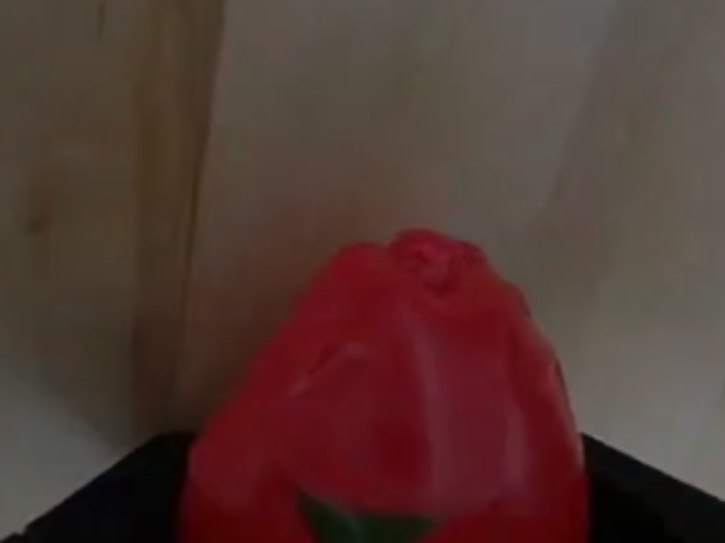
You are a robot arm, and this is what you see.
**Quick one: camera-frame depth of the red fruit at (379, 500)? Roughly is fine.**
0.07m

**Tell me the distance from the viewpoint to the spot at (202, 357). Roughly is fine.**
0.09m

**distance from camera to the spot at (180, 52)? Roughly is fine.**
0.08m

